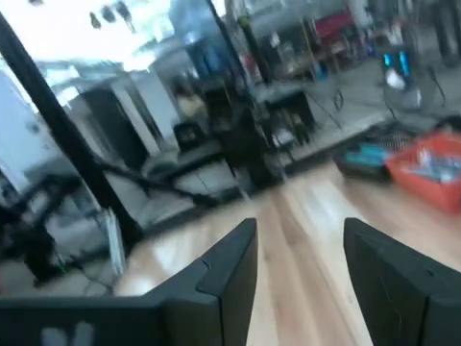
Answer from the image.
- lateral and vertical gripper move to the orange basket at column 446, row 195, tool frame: right: 0.22 metres and down: 0.11 metres
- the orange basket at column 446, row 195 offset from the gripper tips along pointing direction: 0.28 metres
